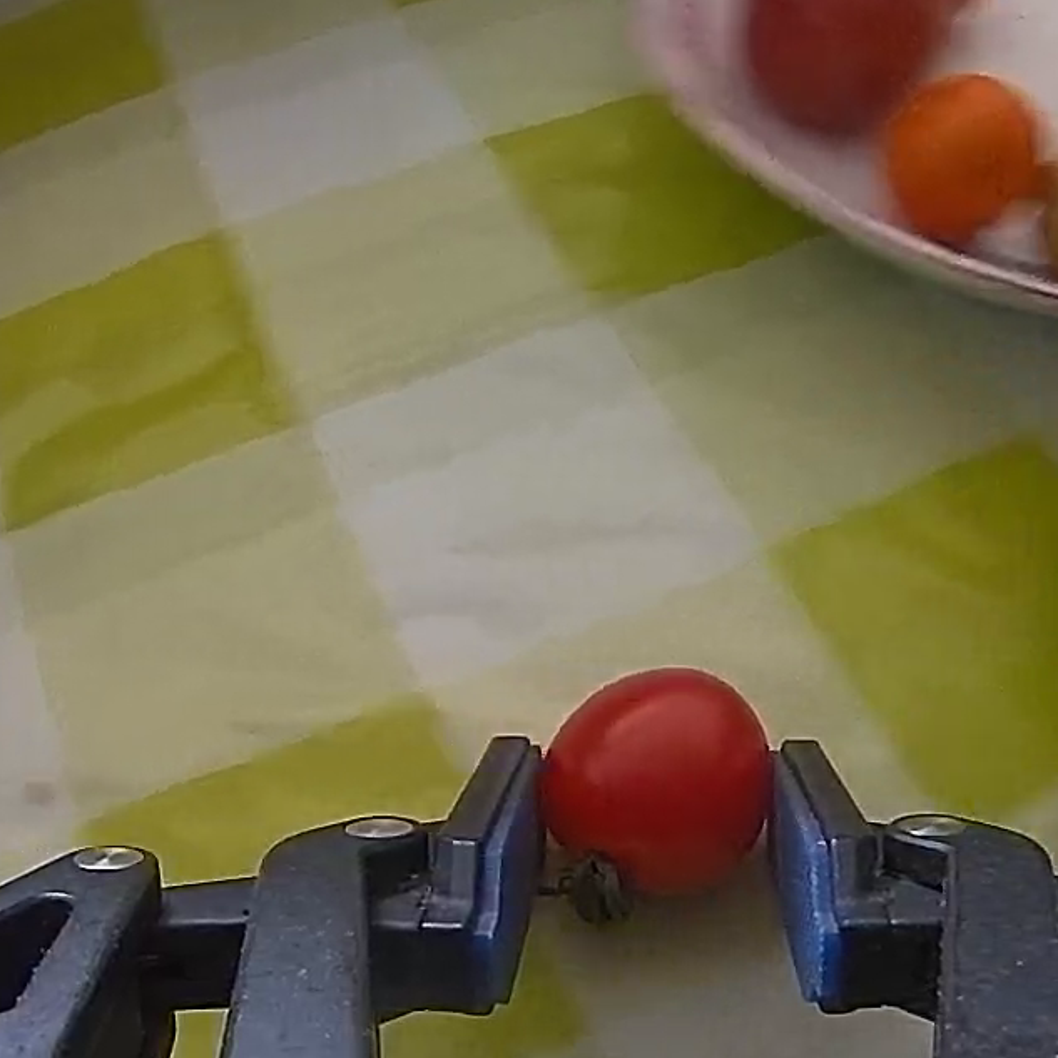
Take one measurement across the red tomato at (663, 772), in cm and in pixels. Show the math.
Real span: about 2.6 cm
Endpoints: (615, 864), (716, 675)
Apparent span = sqrt((716 - 615)^2 + (864 - 675)^2) = 214 px
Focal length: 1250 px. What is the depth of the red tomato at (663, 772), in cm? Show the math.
Distance from the camera = focal length * real span / apparent span = 1250 * 2.6 / 214 = 15.2 cm
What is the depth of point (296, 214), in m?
0.240
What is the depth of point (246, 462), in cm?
20.4
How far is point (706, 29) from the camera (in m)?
0.239
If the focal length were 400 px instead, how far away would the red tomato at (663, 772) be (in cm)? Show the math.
Distance from the camera = focal length * real span / apparent span = 400 * 2.6 / 214 = 4.9 cm
